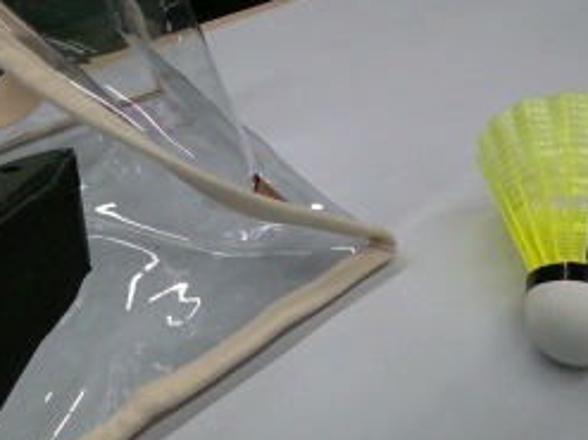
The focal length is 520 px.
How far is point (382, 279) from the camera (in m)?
0.194
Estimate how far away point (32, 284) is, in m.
0.074
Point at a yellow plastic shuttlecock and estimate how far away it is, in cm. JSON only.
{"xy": [546, 143], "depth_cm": 17.3}
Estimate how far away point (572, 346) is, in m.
0.145
